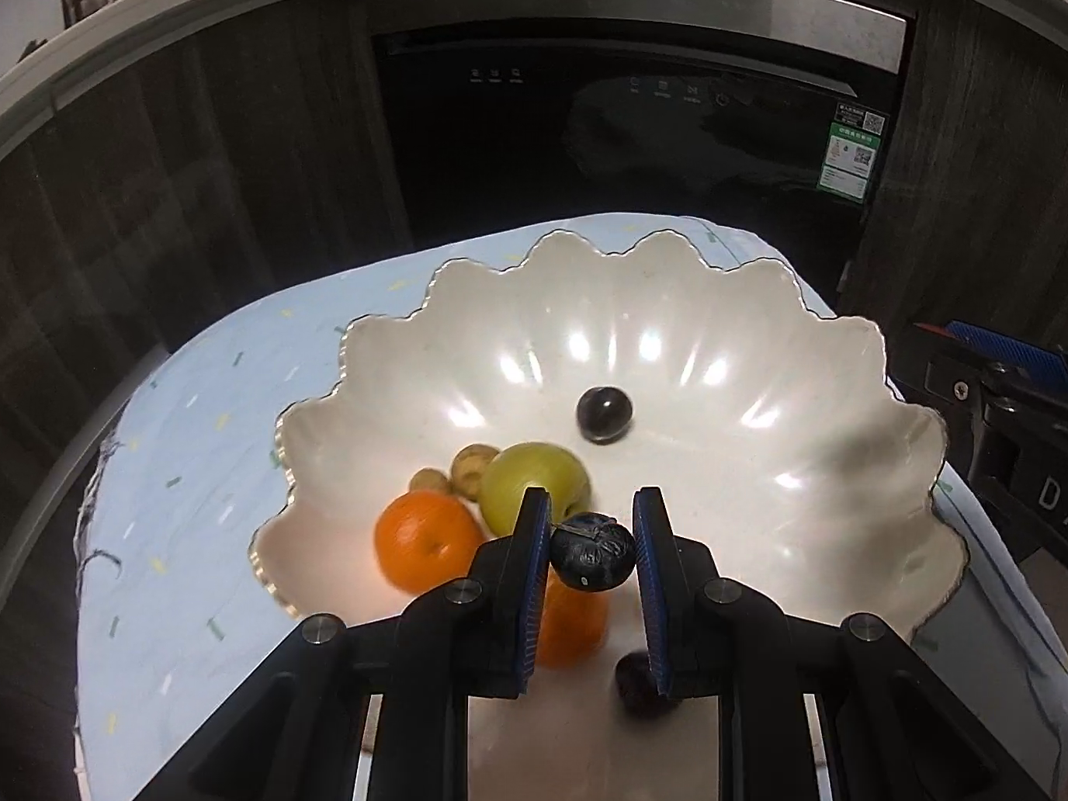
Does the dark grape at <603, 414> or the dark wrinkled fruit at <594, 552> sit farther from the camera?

the dark grape

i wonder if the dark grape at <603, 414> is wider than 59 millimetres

no

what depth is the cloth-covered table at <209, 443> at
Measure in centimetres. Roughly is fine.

24 centimetres.

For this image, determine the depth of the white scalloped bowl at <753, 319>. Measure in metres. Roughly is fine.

It's roughly 0.24 metres from the lens.

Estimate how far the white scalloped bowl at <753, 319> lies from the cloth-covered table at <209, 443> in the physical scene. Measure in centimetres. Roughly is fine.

~35 centimetres

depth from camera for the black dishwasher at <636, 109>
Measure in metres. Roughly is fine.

0.39 metres, roughly.

